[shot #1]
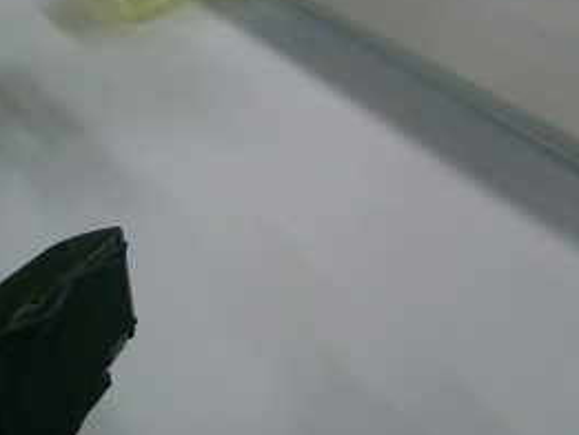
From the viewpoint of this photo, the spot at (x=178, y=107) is 28cm away.
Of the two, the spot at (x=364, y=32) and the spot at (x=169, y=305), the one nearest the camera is the spot at (x=169, y=305).
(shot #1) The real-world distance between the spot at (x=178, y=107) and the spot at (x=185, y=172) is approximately 5cm.
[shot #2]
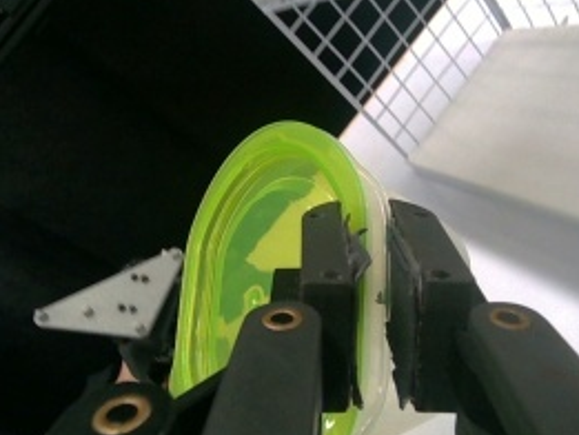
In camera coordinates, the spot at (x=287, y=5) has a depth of 31cm.
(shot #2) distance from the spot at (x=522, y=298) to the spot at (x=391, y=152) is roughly 22cm
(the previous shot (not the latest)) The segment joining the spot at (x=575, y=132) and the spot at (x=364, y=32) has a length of 13cm.
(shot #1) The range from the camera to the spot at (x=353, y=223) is 22cm.
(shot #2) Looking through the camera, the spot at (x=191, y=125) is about 123cm away.
